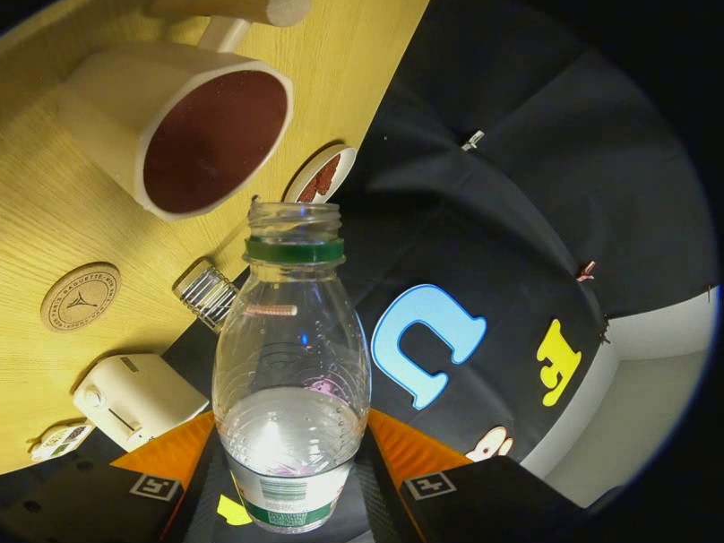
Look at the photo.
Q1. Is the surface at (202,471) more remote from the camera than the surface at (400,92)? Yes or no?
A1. No.

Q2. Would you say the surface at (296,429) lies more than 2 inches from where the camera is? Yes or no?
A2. Yes.

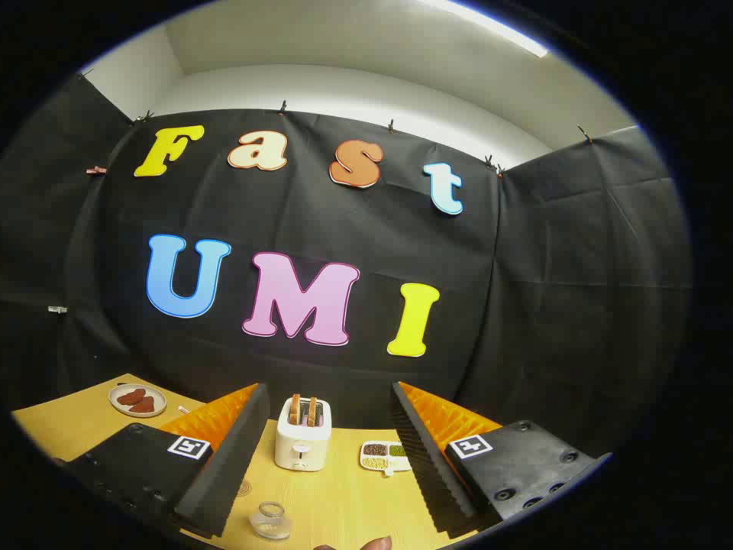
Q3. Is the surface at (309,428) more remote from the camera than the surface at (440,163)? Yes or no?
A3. No.

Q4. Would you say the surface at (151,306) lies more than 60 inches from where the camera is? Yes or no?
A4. No.

